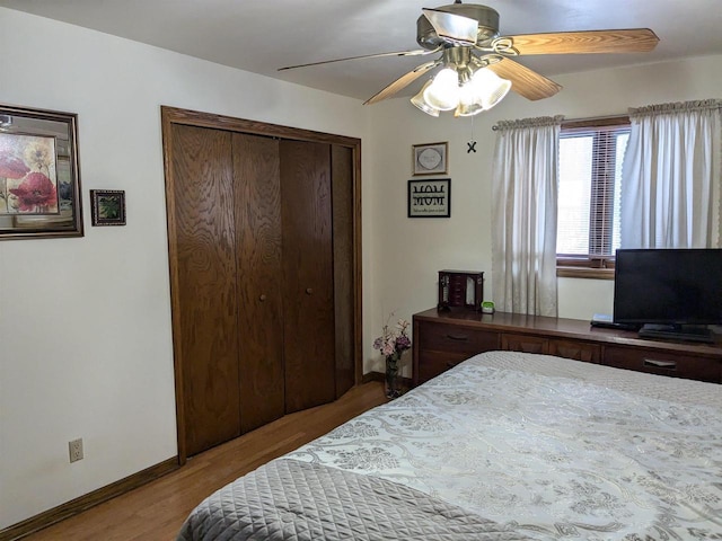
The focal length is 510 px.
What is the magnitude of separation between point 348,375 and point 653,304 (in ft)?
7.74

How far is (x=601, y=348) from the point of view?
303cm

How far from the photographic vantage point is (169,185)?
2918mm

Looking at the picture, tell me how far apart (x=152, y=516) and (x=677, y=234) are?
338 cm

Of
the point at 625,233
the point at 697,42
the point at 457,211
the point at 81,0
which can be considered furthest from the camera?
the point at 457,211

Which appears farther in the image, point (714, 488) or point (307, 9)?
point (307, 9)

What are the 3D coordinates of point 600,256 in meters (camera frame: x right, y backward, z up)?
(1.64, -3.51, 0.10)

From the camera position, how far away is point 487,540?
1225 mm

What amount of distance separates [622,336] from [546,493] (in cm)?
191

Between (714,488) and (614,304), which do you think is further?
(614,304)

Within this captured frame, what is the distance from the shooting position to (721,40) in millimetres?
2760

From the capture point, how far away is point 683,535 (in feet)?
4.06

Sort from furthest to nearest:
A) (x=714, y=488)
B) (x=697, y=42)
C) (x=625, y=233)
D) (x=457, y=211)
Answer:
(x=457, y=211), (x=625, y=233), (x=697, y=42), (x=714, y=488)

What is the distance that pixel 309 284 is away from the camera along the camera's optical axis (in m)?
3.91

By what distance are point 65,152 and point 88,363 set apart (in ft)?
3.46

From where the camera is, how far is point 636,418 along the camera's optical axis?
6.25 feet

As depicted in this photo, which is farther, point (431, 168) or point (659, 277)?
point (431, 168)

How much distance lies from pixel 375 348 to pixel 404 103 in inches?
81.6

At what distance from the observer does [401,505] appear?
1.36 metres

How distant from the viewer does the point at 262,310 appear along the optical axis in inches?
140

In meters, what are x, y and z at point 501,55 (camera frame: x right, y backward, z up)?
(0.51, -1.87, 0.78)

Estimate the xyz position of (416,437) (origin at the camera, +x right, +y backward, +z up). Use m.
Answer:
(0.19, -1.75, -0.57)

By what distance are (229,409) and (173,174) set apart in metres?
1.55
